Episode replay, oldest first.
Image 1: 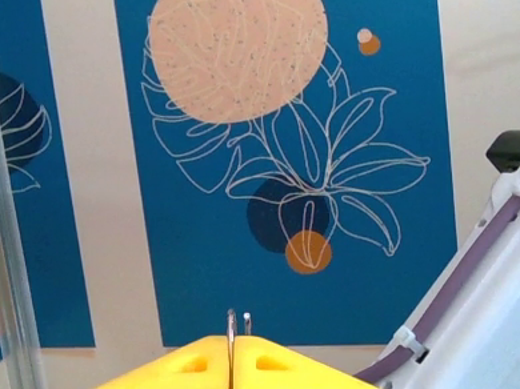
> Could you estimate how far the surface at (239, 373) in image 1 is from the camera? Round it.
0.08m
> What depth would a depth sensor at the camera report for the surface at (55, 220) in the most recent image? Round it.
0.78m
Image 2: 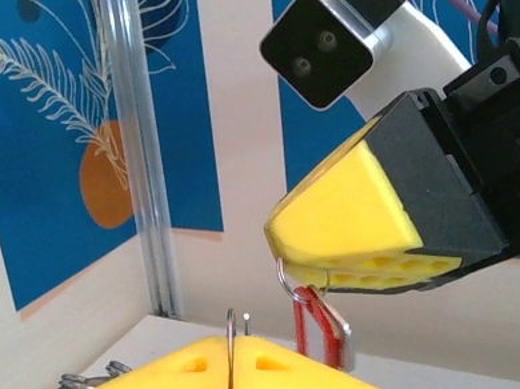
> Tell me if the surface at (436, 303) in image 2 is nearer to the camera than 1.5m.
Yep
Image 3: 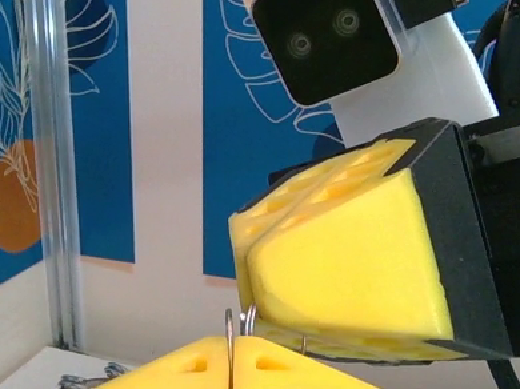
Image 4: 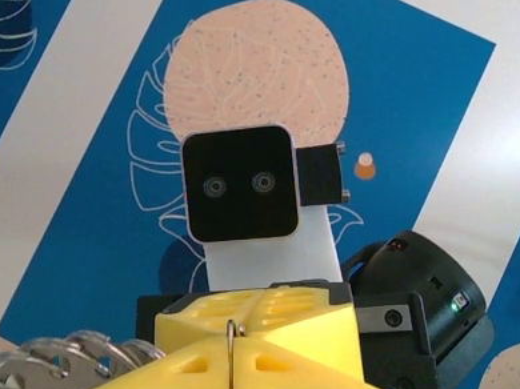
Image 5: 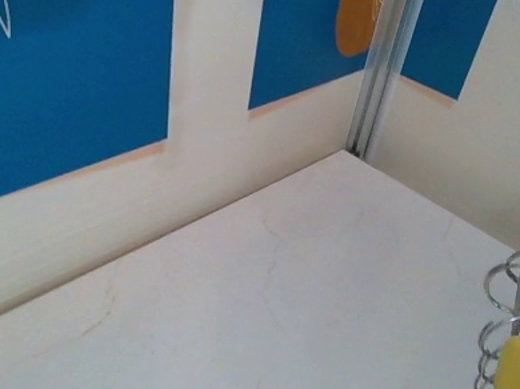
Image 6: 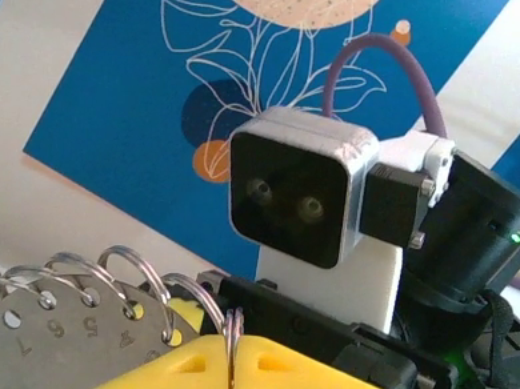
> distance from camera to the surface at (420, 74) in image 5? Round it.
0.80m
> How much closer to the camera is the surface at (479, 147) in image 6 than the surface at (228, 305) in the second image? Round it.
0.15m
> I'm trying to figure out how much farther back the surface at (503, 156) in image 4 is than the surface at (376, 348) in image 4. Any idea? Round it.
0.50m
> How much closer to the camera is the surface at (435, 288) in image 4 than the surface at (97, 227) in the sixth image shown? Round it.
0.48m
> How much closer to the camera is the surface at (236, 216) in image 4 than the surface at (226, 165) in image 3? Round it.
0.52m
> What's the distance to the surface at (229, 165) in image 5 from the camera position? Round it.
0.69m
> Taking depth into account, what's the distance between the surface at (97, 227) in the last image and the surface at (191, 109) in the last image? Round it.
0.22m
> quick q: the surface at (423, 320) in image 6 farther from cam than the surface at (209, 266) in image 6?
Nope
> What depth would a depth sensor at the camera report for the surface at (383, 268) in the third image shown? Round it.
0.10m
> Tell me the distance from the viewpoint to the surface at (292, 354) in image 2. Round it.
0.08m
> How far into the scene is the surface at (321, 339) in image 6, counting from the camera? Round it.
0.18m
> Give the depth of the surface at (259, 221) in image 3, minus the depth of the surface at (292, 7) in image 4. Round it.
-0.56m
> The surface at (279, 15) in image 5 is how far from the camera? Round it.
0.61m
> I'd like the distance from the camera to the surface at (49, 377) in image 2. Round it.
0.69m
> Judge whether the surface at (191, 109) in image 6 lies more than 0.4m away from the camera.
Yep
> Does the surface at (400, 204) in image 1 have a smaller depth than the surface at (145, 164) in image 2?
Yep
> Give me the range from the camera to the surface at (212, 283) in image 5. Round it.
0.59m
